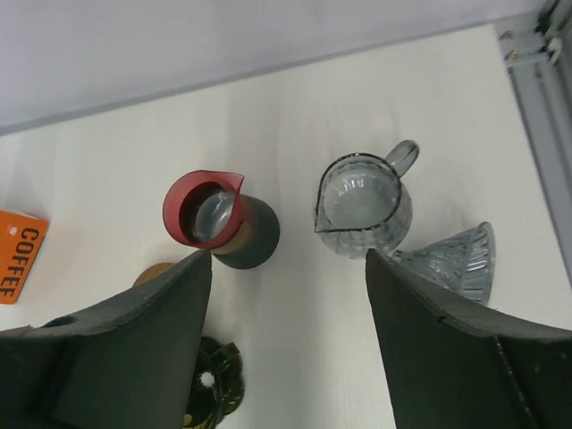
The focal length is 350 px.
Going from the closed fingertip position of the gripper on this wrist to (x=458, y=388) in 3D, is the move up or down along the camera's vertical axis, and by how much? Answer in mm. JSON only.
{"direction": "down", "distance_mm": 17}

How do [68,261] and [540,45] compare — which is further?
[68,261]

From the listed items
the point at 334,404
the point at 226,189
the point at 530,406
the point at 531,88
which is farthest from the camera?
the point at 531,88

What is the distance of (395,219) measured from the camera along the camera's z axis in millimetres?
343

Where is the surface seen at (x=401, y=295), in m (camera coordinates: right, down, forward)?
(0.032, 0.023, 0.100)

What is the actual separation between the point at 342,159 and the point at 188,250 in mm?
235

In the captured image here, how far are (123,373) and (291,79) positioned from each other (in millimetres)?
463

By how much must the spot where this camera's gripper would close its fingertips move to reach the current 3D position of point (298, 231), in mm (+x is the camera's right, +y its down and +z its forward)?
(11, 0, 274)

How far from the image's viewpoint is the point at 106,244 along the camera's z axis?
48.2cm

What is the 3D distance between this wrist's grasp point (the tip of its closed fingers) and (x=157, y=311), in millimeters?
68

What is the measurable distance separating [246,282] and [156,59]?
318 millimetres

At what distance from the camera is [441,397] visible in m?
0.07

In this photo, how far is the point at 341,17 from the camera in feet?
1.37

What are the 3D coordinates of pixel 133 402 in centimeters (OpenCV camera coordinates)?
(-3.5, 4.2, 7.7)

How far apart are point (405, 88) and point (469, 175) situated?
5.40 inches

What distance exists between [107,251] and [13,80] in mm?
274

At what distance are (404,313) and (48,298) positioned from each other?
0.54 meters

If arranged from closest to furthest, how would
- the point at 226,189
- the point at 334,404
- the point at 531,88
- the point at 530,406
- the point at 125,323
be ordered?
1. the point at 530,406
2. the point at 125,323
3. the point at 226,189
4. the point at 334,404
5. the point at 531,88

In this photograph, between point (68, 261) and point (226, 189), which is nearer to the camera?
point (226, 189)

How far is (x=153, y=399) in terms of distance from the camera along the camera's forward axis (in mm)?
87

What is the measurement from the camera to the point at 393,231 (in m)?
0.35

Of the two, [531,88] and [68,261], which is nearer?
[531,88]

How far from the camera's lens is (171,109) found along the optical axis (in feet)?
1.68

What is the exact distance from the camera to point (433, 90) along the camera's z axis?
42.9 cm

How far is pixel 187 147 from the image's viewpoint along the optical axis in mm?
489

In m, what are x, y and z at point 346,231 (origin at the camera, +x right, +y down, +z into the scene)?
(0.056, 0.015, 0.348)

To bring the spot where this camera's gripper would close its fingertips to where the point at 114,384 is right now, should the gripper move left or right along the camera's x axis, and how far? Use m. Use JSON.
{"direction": "left", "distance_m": 0.034}
